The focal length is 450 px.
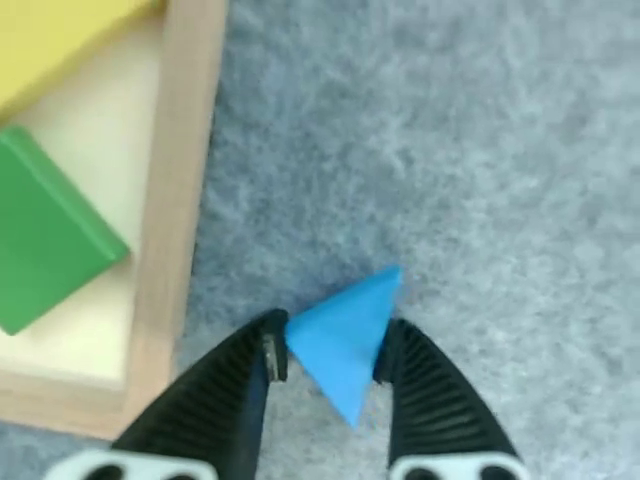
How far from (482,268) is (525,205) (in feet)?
0.060

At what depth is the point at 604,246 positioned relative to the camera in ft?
0.366

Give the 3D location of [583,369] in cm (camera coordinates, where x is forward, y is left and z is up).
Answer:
(12.3, -6.8, -3.5)

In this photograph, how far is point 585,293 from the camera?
11.6cm

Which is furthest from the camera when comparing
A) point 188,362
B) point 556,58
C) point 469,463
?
point 188,362

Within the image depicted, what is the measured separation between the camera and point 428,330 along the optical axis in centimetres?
11.9

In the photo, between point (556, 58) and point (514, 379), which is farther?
point (514, 379)

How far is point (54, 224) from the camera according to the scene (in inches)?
3.91

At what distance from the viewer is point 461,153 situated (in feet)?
0.344

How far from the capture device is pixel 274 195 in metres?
0.108

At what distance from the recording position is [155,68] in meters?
0.097

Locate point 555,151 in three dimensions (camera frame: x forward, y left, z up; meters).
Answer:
(0.104, -0.052, 0.020)

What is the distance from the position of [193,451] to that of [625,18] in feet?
0.399

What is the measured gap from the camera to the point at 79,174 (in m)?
0.104

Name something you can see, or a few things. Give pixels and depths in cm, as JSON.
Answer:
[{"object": "green square", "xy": [45, 235], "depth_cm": 10.0}, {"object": "light blue triangle", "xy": [345, 331], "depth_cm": 10.6}, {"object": "tray wall", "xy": [181, 221], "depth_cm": 10.2}]

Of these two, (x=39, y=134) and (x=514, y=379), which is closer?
(x=39, y=134)

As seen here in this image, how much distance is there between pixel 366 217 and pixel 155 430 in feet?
0.207

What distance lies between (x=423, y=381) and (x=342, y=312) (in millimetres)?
23
